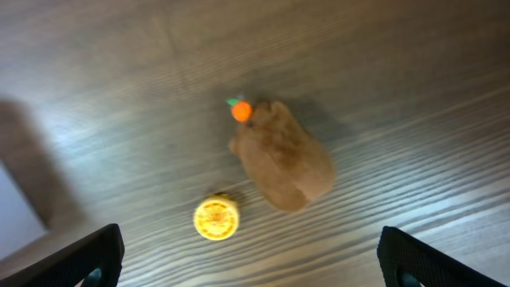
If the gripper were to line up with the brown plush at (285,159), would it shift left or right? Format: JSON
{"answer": "right"}
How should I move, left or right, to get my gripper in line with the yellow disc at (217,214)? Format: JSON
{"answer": "left"}
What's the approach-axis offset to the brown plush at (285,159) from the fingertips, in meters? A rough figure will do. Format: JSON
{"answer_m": 0.13}
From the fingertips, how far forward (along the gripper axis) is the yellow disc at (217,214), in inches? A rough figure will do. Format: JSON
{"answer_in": 7}
